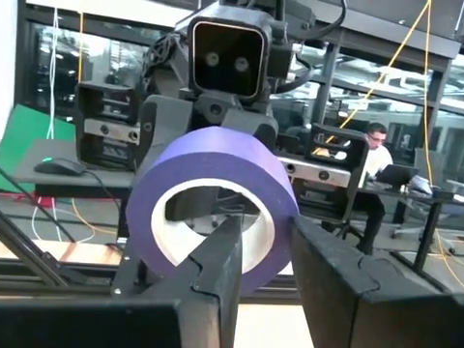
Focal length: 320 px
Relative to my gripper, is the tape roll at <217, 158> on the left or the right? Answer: left
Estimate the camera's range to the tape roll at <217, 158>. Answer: 96 mm
